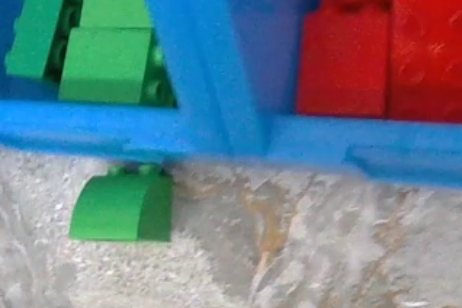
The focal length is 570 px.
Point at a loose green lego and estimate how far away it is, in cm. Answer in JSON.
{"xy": [122, 207], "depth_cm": 23.1}
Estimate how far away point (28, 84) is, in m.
0.28
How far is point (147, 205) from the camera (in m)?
0.23
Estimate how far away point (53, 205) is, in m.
0.27
